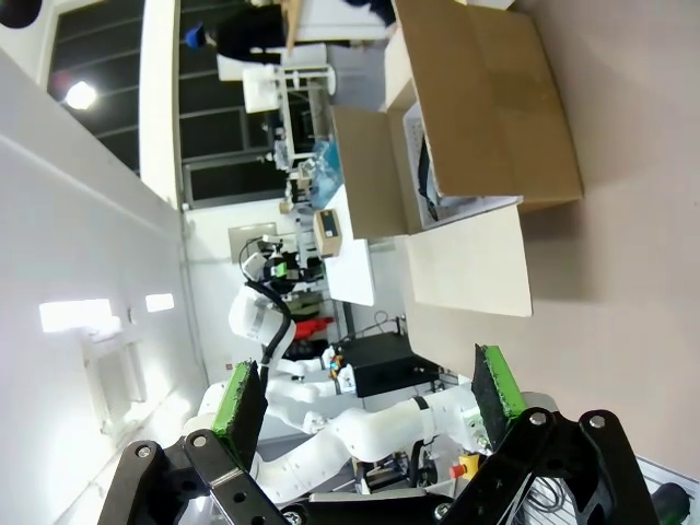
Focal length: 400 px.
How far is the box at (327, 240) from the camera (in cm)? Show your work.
Physical size ≈ 24.9 cm
Edge pixels: (324, 211), (330, 256)
Size in pixels = √((330 - 324)² + (256 - 211)²) = 45 px
Depth = focal length · physical size / size in pixels = 400 · 24.9 / 45 = 221.3 cm
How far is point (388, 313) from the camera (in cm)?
380.1
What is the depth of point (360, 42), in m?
3.538
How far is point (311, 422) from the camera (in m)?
2.599
